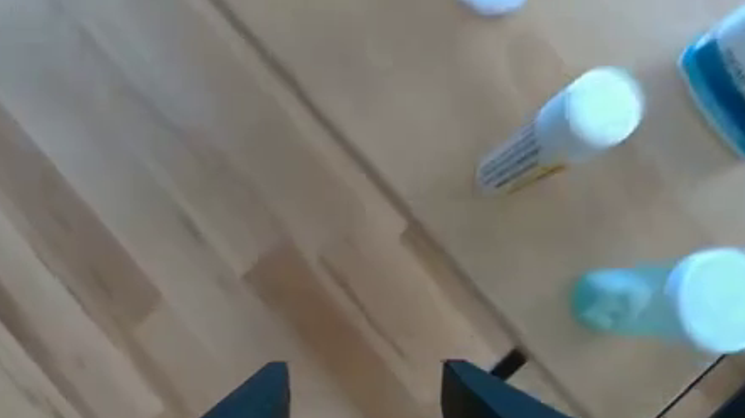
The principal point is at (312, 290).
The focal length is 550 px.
Position of the bottle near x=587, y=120 w.r.t. the fingertips, camera axes x right, y down, z forward, in mm.

51, -58, 17

